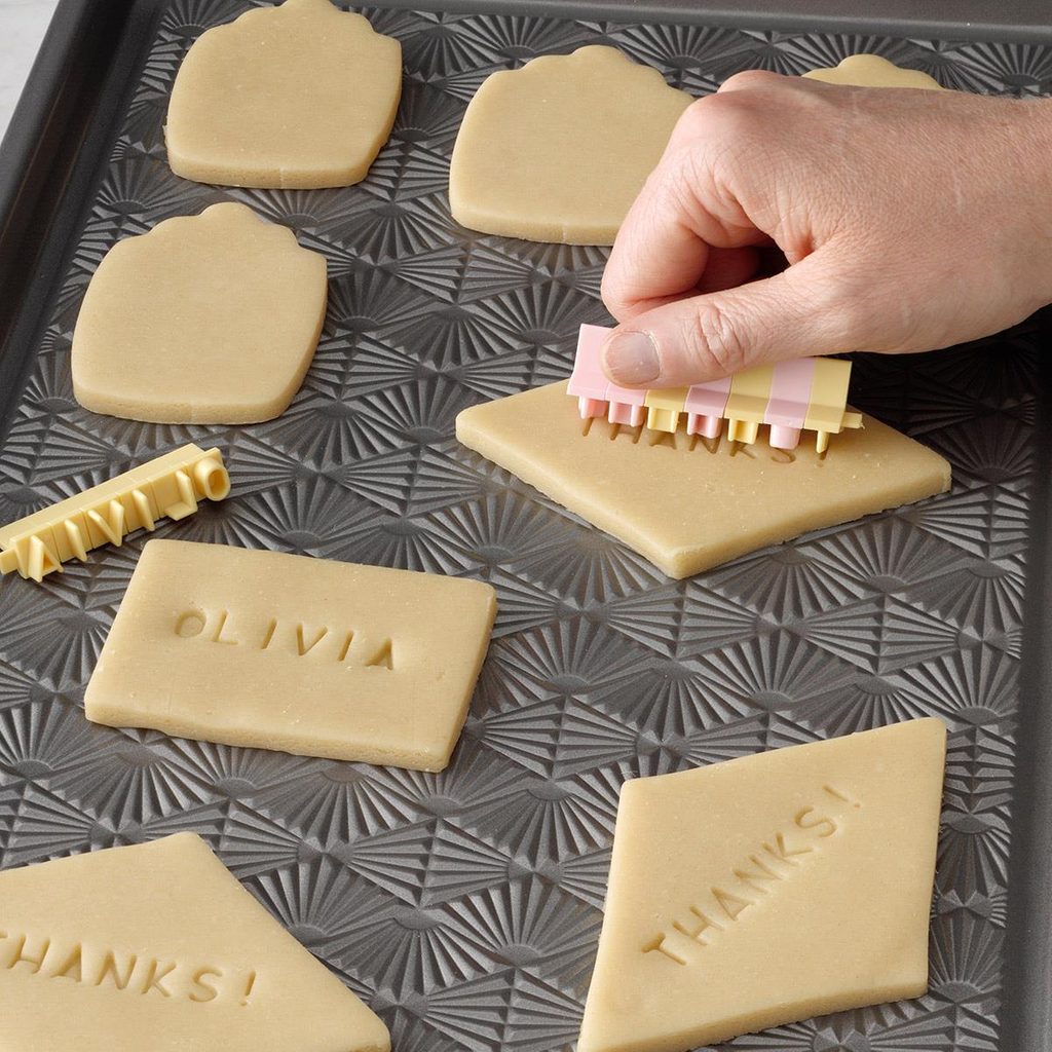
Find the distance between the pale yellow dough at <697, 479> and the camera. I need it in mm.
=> 629 mm
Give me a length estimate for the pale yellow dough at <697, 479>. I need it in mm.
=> 127 mm
